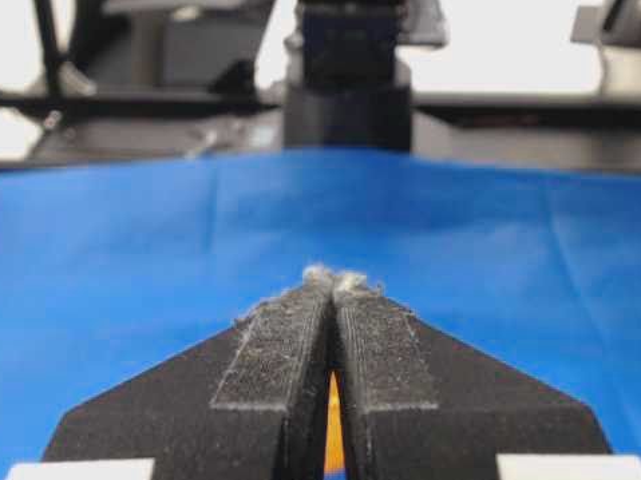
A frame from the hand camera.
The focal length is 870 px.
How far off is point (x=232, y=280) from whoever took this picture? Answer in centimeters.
~66.9 centimeters
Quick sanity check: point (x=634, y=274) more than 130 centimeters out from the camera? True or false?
False
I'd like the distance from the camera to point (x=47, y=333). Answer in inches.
~24.2 inches
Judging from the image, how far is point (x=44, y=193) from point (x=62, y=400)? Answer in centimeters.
~27.1 centimeters
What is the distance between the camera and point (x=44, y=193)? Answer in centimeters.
~77.1 centimeters
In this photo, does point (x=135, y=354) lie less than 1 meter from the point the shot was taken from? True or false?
True
